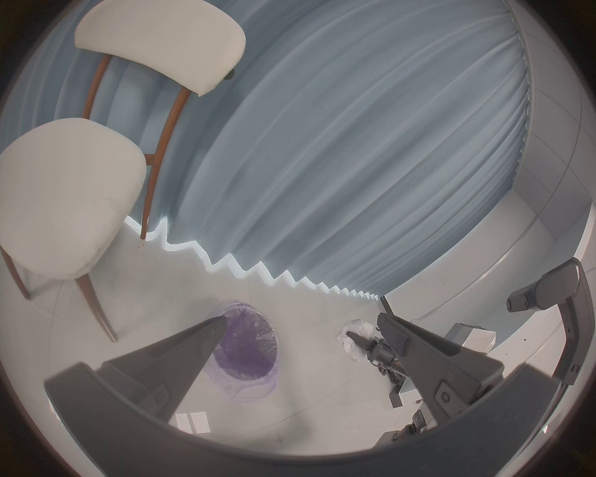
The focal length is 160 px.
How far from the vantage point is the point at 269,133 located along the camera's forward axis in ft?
1.489

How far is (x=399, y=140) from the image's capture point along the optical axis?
0.551m

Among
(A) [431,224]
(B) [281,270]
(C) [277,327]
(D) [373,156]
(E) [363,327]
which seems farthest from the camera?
(A) [431,224]

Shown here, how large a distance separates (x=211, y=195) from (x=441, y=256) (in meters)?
2.849

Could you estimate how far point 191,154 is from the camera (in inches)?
16.97

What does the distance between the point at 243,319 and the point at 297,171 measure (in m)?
0.549

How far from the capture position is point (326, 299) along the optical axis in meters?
1.269

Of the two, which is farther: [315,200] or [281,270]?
[281,270]

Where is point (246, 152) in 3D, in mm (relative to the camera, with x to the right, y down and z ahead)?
(-174, -288, 481)

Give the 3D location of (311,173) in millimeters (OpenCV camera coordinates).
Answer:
(49, -248, 575)

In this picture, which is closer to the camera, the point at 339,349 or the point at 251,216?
the point at 251,216

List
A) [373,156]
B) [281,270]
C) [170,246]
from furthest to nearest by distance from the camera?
[281,270] > [170,246] > [373,156]

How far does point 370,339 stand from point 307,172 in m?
0.583

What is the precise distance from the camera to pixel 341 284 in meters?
1.421

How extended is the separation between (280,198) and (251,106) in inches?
14.25

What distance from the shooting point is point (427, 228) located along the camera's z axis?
1085 mm

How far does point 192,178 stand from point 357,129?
0.577m

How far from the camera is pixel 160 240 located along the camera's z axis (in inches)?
22.93

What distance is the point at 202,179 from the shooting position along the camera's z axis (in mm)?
449

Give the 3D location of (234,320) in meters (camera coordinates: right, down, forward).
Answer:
(-0.190, 0.241, 0.430)

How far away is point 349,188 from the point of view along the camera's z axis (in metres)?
0.685

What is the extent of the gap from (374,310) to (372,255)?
1.210 metres

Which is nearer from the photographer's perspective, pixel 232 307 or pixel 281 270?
pixel 232 307
